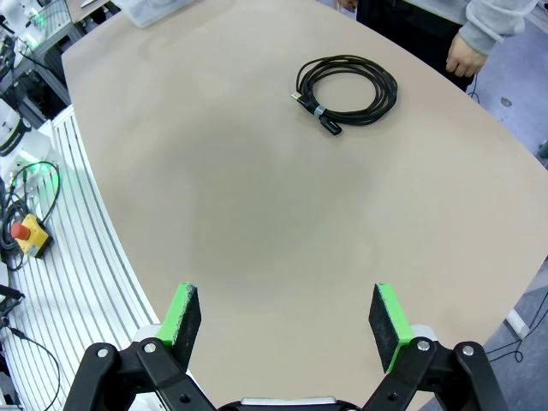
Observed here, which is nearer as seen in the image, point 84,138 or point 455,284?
point 455,284

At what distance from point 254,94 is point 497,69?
6.689 ft

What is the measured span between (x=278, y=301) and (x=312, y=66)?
1.298ft

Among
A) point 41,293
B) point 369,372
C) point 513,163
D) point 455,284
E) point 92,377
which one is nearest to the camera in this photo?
point 92,377

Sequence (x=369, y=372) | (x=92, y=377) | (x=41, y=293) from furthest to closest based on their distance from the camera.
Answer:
(x=41, y=293)
(x=369, y=372)
(x=92, y=377)

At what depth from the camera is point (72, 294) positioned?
560mm

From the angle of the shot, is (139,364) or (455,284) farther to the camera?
(455,284)

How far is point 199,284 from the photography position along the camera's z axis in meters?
0.378

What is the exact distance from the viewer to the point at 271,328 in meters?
0.346

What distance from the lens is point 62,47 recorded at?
1.746m

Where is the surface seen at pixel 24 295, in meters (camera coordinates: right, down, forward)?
(-0.592, 0.190, 0.529)

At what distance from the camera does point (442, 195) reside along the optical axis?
0.376 metres

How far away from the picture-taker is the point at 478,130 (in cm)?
40.5

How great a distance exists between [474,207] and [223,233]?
0.346 metres

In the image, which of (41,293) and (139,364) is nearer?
(139,364)

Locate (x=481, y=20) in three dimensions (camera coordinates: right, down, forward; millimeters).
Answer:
(419, -398, 432)

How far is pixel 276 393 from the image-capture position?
315 mm

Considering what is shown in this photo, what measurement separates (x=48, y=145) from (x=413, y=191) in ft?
3.130

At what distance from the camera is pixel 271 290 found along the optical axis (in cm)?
36.4

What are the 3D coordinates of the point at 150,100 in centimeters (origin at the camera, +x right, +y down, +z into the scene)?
(-24.1, -21.9, 52.7)

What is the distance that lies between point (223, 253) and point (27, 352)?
2.056 feet

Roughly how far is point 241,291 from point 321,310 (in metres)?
0.099

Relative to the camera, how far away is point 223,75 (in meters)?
0.519
